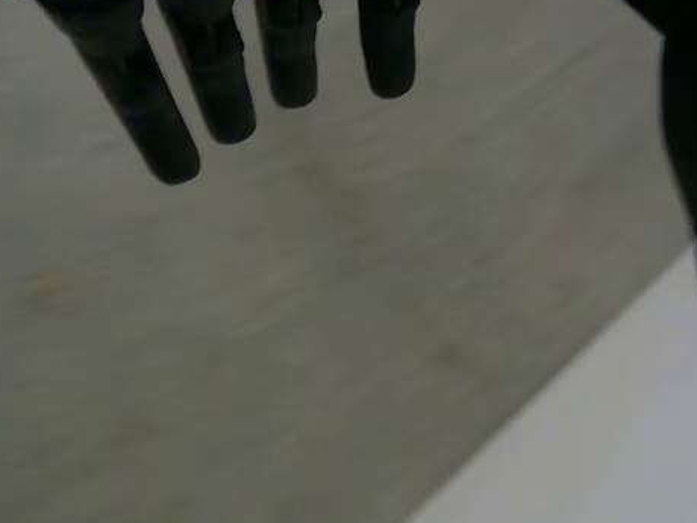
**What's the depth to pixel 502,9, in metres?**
Roughly 0.749 m

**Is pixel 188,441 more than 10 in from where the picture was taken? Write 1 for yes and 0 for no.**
1

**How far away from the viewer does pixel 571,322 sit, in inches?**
Roughly 28.1 in

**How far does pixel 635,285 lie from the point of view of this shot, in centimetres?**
Roughly 74.9 cm

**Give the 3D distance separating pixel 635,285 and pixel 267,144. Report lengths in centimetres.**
Roughly 49.6 cm

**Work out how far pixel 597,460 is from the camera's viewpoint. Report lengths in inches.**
Roughly 18.8 in

